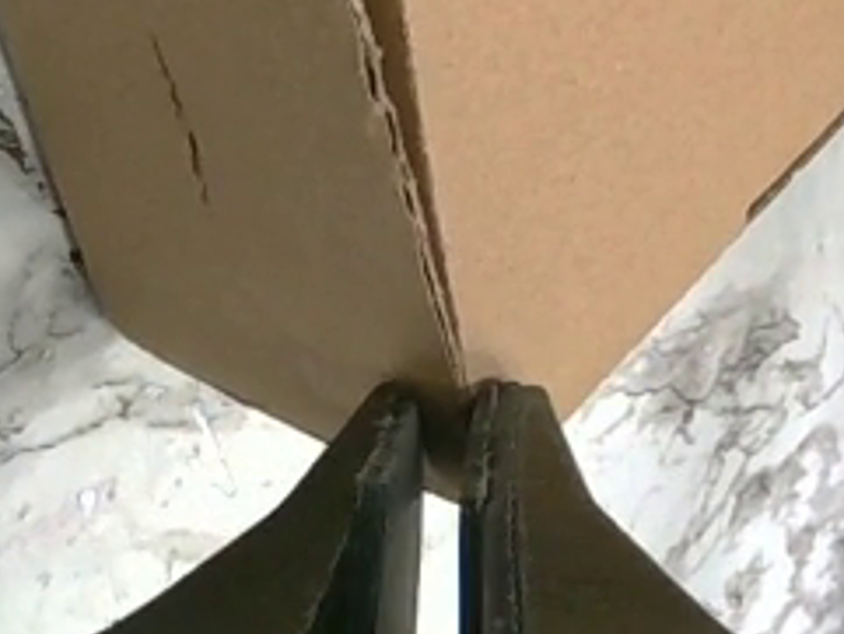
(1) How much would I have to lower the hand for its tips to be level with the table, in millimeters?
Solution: 57 millimetres
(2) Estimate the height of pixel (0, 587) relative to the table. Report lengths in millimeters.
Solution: 0 millimetres
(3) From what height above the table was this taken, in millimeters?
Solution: 135 millimetres
